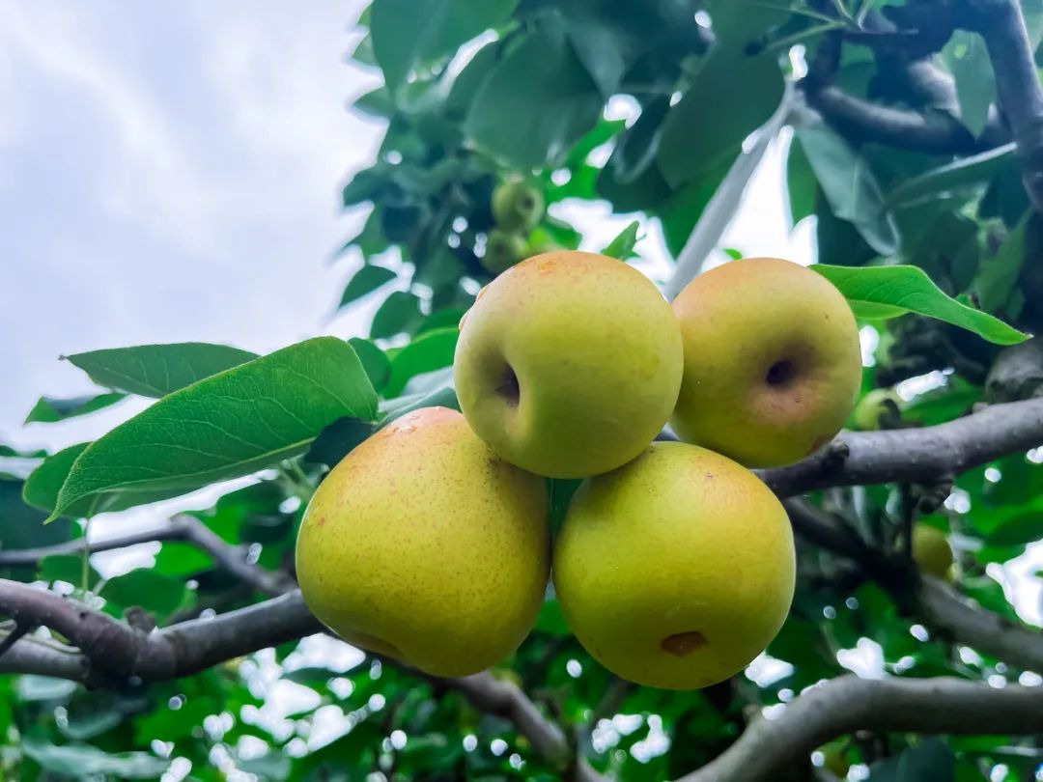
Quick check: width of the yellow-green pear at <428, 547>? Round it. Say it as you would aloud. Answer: seven centimetres
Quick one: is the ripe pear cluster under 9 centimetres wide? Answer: no
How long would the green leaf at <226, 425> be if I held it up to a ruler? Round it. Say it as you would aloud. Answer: ten centimetres
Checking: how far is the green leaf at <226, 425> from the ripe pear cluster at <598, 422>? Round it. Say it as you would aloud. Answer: eleven centimetres
